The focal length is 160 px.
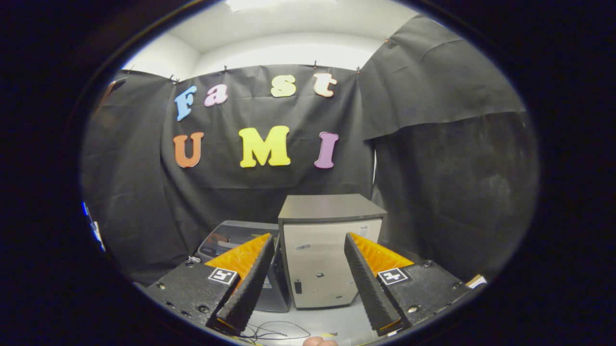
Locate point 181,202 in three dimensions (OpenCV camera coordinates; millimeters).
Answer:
(-1157, 282, 973)

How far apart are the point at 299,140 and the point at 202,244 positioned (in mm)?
978

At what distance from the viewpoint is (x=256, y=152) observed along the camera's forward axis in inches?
41.21

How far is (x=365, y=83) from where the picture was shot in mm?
973

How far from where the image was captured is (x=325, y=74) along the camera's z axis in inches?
42.39

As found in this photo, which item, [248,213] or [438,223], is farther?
[248,213]

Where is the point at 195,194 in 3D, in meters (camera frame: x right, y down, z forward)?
(-0.972, 0.186, 1.000)

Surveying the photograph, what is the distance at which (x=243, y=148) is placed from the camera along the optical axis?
3.406ft

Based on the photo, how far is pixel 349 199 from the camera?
28.38 inches

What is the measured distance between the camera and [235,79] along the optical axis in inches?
38.29

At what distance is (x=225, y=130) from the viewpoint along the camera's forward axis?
1.001 meters

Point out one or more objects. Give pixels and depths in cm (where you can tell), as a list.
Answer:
- washing machine [321, 259]: 51.2 cm
- light-coloured tabletop [332, 319]

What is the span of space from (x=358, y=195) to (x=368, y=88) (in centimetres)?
92.4

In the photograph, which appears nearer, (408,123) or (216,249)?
(216,249)

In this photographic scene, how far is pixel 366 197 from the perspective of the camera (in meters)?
1.121

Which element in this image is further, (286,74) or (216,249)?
(286,74)

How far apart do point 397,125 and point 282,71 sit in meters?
1.064

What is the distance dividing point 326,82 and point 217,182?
128.6 centimetres
